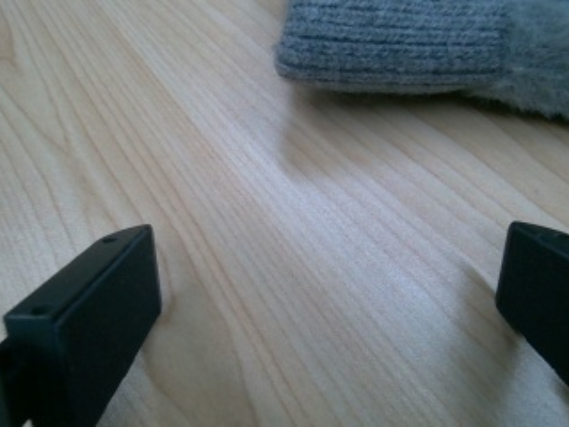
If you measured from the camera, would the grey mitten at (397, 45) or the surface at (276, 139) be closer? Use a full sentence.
Between the grey mitten at (397, 45) and the surface at (276, 139), the one closer to the camera is the grey mitten at (397, 45).
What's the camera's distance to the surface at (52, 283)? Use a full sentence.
The range from the camera to the surface at (52, 283) is 64 millimeters.
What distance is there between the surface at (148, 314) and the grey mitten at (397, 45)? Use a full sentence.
The distance from the surface at (148, 314) to the grey mitten at (397, 45) is 92 millimeters.
